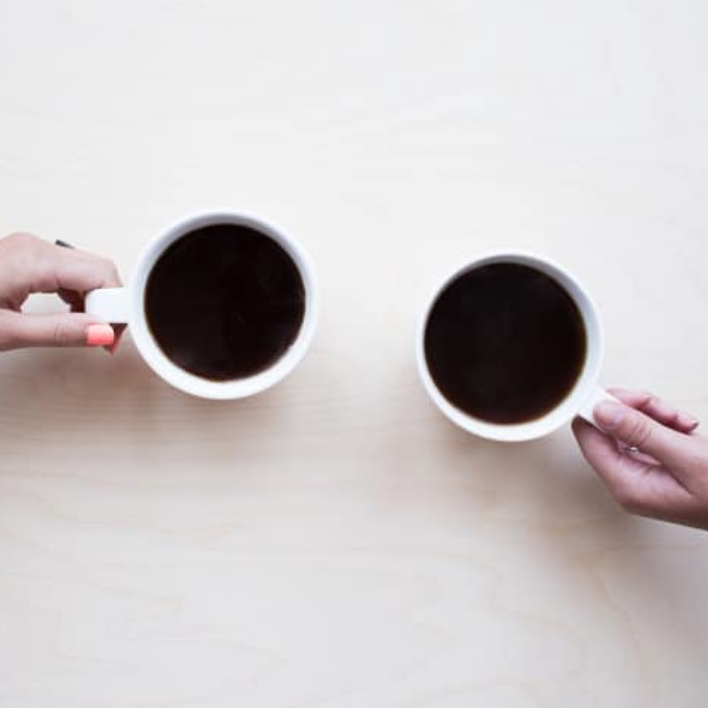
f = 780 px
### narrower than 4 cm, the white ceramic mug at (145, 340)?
no

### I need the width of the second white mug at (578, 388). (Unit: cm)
9.4 cm

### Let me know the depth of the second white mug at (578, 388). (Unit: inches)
15.6 in

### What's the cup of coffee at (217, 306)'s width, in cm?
9.5 cm

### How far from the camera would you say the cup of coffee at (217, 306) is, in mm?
400 mm

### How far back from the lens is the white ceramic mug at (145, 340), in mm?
385 mm

